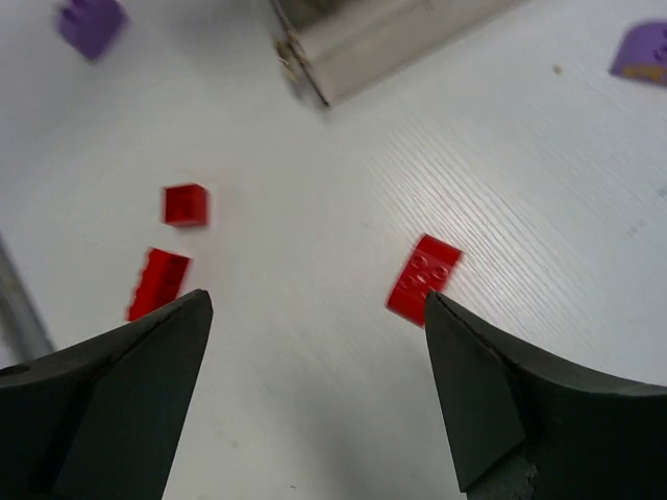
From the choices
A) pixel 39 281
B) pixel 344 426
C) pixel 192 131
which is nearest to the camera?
pixel 344 426

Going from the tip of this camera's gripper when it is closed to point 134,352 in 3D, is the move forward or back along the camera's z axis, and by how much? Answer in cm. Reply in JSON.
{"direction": "back", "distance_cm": 5.5}

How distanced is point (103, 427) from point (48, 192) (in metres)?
0.433

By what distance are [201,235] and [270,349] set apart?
119 millimetres

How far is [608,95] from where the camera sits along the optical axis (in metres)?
0.287

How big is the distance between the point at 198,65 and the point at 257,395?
0.311 metres

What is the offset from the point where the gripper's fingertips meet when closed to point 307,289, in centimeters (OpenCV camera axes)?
(-1.4, 1.0, 17.8)

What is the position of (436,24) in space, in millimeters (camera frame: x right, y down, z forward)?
(84, -189, 330)

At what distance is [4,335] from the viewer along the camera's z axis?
40.4 cm

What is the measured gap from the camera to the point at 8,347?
1.311 ft

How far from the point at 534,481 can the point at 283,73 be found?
364mm

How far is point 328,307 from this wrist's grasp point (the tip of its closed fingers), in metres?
0.173

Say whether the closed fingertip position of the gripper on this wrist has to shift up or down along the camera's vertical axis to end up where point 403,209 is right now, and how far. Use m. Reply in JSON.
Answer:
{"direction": "up", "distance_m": 0.052}

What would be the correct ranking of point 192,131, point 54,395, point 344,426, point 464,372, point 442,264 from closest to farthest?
point 54,395 → point 464,372 → point 442,264 → point 344,426 → point 192,131

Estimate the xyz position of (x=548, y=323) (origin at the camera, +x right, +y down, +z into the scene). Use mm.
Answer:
(147, 46, 276)

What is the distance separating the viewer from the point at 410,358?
0.977ft

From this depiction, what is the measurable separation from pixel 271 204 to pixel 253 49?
0.152 metres

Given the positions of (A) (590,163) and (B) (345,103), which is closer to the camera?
(A) (590,163)

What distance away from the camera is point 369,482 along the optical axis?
0.961 feet

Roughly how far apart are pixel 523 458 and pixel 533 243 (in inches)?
9.52

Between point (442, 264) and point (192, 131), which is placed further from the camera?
point (192, 131)

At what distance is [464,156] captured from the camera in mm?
309

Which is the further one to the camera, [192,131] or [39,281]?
[39,281]

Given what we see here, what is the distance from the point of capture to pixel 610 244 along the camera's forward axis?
0.273 m

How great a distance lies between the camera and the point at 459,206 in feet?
0.998

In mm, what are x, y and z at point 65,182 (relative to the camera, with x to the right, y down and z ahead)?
(-277, -76, 416)

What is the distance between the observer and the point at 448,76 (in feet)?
1.054
